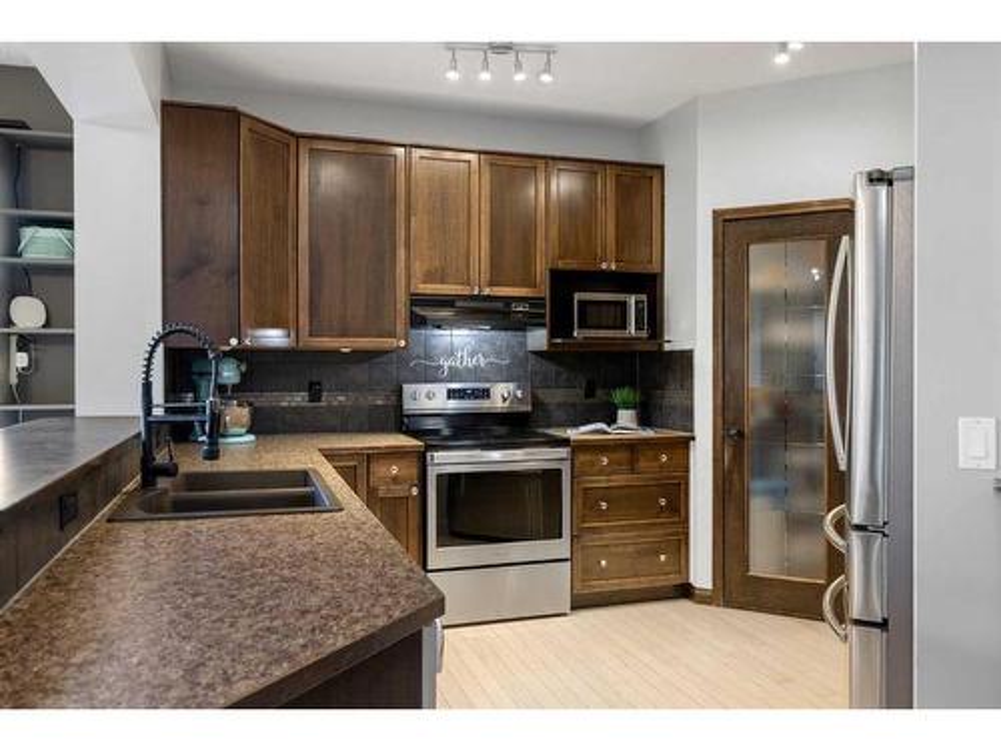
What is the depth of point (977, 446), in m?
1.701
